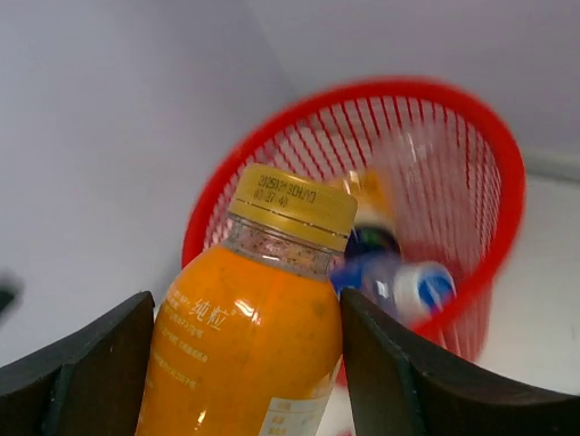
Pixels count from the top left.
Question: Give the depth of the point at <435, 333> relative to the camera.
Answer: Depth: 24.3 cm.

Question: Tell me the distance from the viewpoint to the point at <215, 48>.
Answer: Roughly 62.6 cm.

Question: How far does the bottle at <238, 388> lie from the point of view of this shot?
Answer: The camera is 11.6 cm from the bottle at <238, 388>.

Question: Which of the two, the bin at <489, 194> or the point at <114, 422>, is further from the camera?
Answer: the bin at <489, 194>

